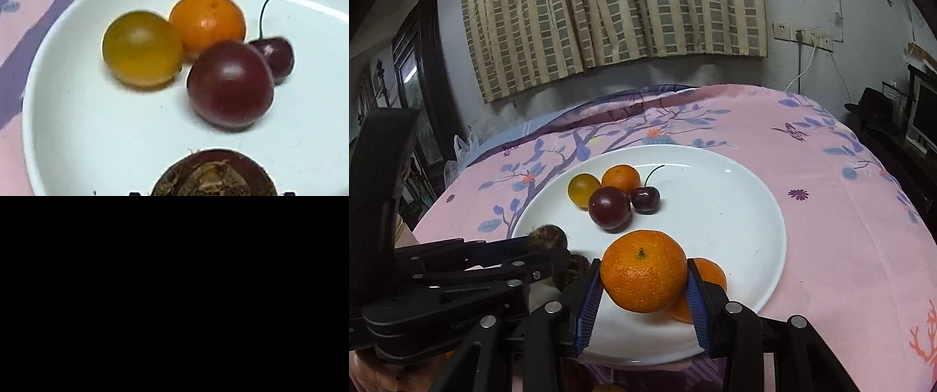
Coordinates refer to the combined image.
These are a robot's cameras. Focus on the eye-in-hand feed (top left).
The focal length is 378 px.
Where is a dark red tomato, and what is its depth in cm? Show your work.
Position in the image: (230, 83)
Edge pixels: (203, 121), (259, 51)
Span in pixels = sqrt((259 - 203)^2 + (121 - 51)^2) = 90 px
True span: about 4.2 cm
Depth = focal length * true span / span in pixels = 378 * 4.2 / 90 = 17.6 cm
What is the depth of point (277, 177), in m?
0.18
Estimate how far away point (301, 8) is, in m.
0.25
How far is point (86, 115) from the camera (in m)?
0.17
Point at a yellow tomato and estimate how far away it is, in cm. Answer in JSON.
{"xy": [143, 49], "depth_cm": 17.5}
